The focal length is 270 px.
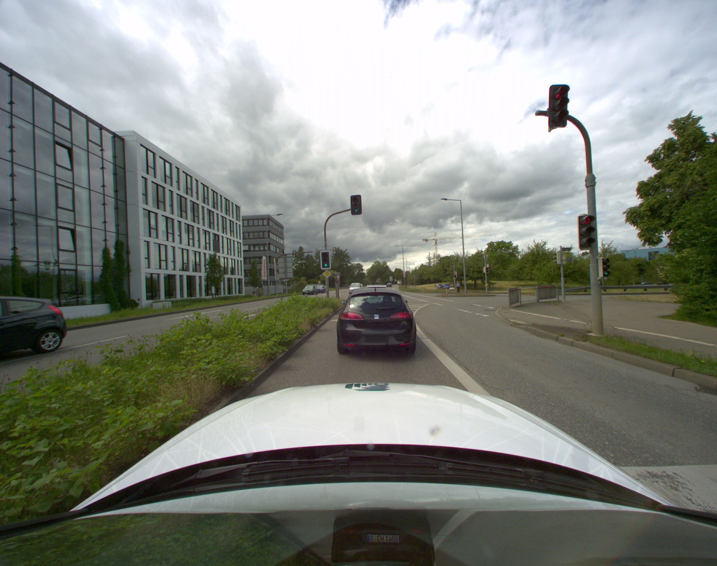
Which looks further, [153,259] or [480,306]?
[153,259]

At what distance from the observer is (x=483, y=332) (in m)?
8.06

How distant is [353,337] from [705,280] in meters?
11.8

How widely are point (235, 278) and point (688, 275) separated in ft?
176

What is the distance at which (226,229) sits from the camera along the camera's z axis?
156ft

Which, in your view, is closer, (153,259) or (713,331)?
(713,331)

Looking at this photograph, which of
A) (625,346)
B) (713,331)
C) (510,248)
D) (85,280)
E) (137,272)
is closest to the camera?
(625,346)

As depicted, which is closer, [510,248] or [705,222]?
[705,222]

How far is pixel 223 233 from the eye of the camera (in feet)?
153

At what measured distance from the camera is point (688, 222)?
866 cm

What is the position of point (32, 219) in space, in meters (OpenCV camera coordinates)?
(-25.53, -4.73, 20.69)

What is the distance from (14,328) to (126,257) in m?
28.8

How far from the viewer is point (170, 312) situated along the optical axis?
619 inches

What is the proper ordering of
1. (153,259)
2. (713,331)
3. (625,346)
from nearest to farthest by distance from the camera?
(625,346) < (713,331) < (153,259)

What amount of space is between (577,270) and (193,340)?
4813 cm

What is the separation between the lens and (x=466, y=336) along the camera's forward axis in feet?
25.0

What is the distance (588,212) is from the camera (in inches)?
268

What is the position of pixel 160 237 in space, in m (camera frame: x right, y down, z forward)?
(-23.95, -5.13, 31.56)

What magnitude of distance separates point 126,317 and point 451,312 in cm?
1602

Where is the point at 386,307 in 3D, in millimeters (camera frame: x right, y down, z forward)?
(519, 568, 5960)

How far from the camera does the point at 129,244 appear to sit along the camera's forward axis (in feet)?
93.8

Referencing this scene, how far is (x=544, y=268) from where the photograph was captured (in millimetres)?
40065

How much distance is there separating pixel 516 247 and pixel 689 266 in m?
56.6
